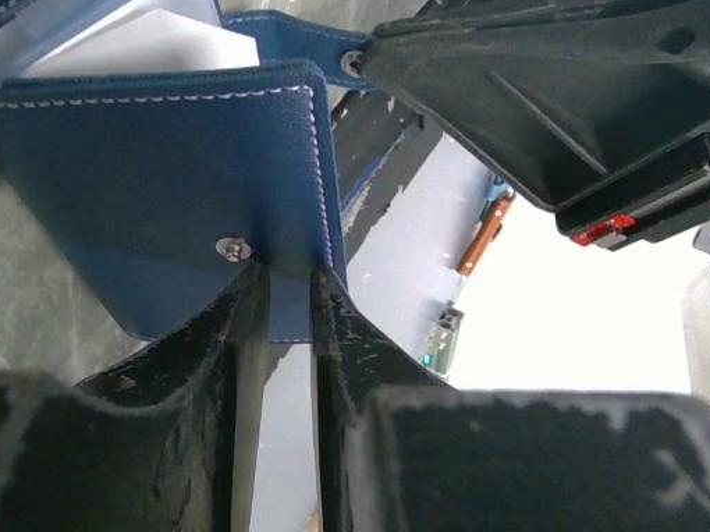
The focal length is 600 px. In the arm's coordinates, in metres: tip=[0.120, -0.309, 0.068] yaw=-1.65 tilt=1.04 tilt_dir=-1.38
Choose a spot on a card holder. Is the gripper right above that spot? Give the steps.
Card holder: at (162, 163)
Where the gripper would land: (289, 272)
Error right in the image ≈ -0.021 m
Error up in the image ≈ 0.038 m
Image right, in the arm's axes = (cos(yaw), sin(yaw)) = (cos(-1.65), sin(-1.65)) = (-0.079, -0.997)
Image up, in the arm's axes = (-sin(yaw), cos(yaw)) = (0.997, -0.079)
Move = error right × image right + error up × image up = -0.021 × (-0.079, -0.997) + 0.038 × (0.997, -0.079) = (0.040, 0.018) m
New position = tip + move = (0.120, -0.309) + (0.040, 0.018) = (0.160, -0.291) m
Length of the move = √(0.040² + 0.018²) = 0.044 m
Lined up (within 0.02 m)? 0.044 ≥ 0.02, so no
